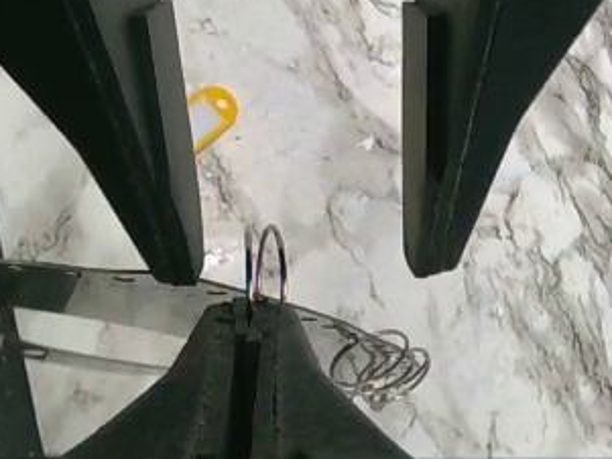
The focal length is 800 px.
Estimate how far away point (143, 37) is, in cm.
11.2
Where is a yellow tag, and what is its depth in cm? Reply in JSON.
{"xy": [214, 110], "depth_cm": 37.4}
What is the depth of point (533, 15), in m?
0.09
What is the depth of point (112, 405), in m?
0.34
